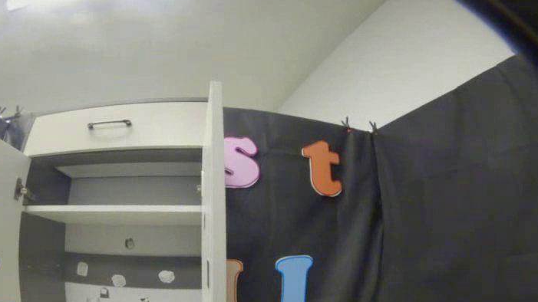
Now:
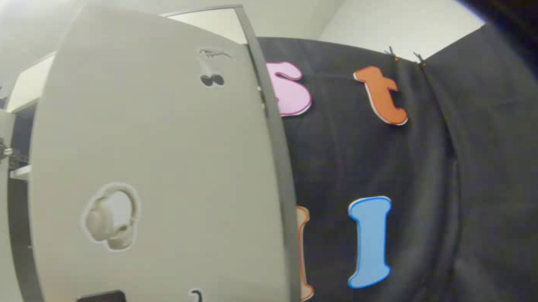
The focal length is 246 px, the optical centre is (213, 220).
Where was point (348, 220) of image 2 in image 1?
[275, 272]
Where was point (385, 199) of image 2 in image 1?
[308, 258]
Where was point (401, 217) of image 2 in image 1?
[322, 272]
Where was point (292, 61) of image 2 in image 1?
[252, 137]
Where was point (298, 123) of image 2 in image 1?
[245, 194]
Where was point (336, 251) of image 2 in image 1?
[263, 295]
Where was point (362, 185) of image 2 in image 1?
[289, 246]
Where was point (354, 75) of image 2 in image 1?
[302, 151]
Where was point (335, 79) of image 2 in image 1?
[285, 155]
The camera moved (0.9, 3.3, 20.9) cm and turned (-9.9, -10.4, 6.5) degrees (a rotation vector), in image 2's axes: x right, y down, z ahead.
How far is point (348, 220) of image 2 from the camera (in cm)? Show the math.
In image 1: (275, 272)
Lens distortion: too large to triangulate
Depth ≈ 64.4 cm
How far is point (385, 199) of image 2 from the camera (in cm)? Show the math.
In image 1: (308, 258)
Lens distortion: too large to triangulate
Depth ≈ 62.4 cm
